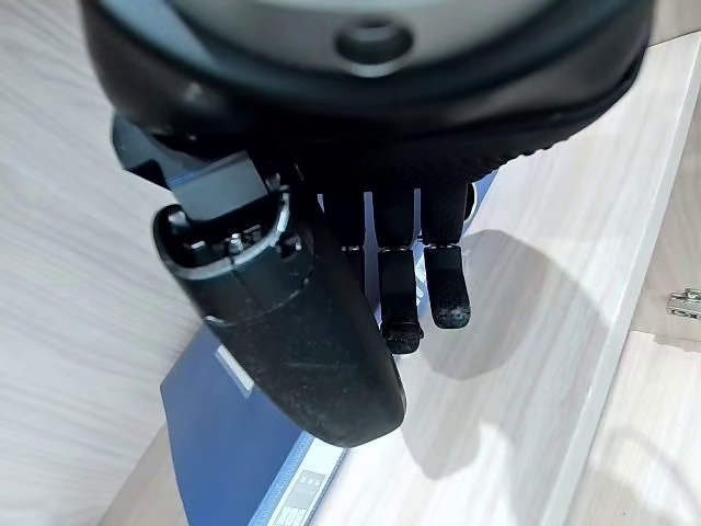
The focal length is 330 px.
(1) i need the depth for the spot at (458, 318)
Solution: approx. 0.120 meters
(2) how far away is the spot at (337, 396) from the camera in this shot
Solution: approx. 0.070 meters
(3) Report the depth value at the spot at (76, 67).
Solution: approx. 0.240 meters
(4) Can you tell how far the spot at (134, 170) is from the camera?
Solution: approx. 0.055 meters
